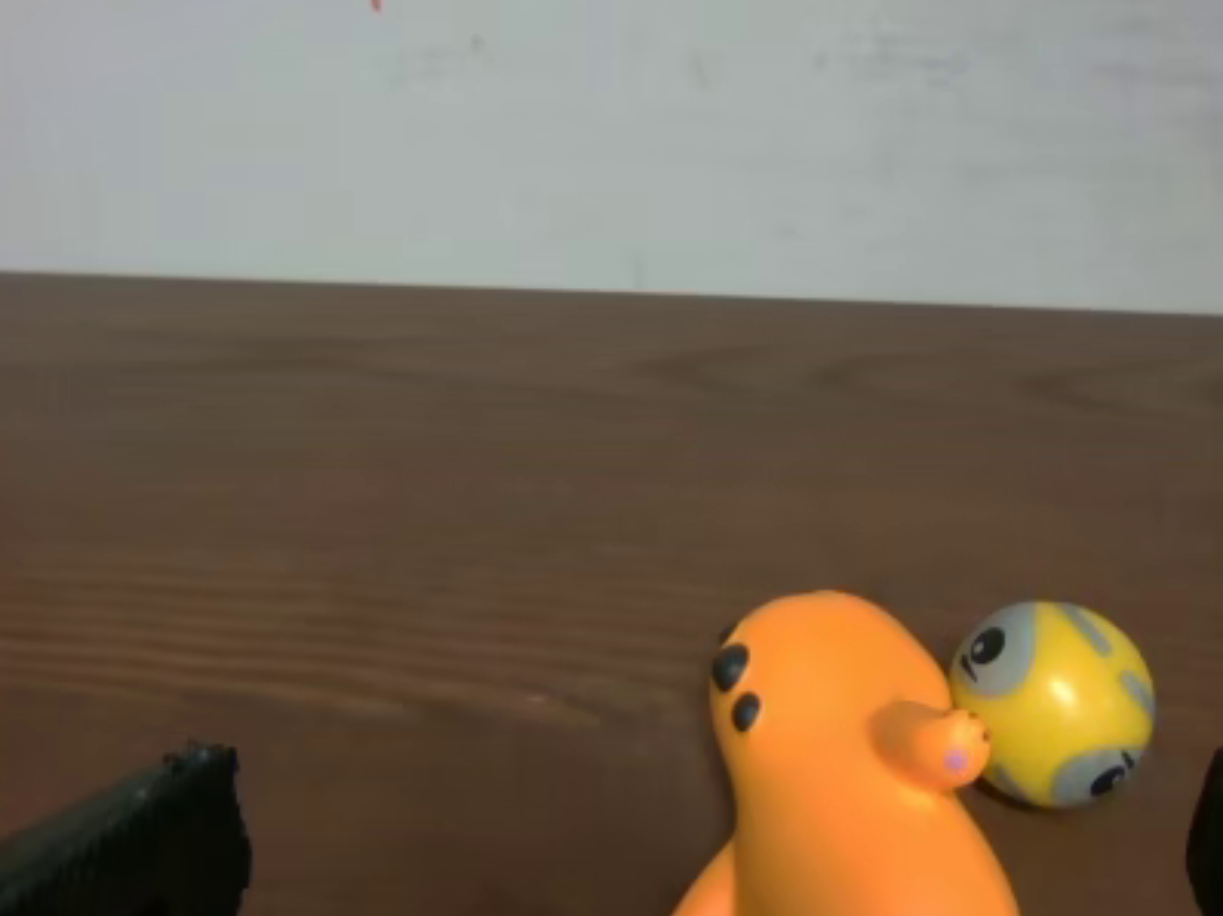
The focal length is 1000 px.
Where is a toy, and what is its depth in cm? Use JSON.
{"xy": [1049, 674], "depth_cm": 28.0}
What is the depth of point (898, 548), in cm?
40.2
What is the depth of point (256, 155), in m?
0.575
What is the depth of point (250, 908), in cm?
26.1
